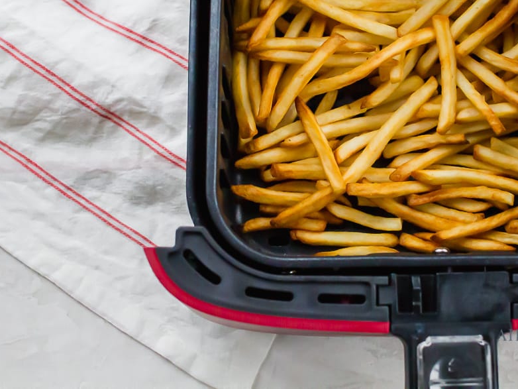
The true length of the vent slot at column 269, row 294, not its pixel size, is 0.8 in.
Between the red trim on basket at column 261, row 317 and the vent slot at column 269, row 294, the distance is 0.6 in.
The maximum extent of the red trim on basket at column 261, row 317 is roughly 4.0 in.
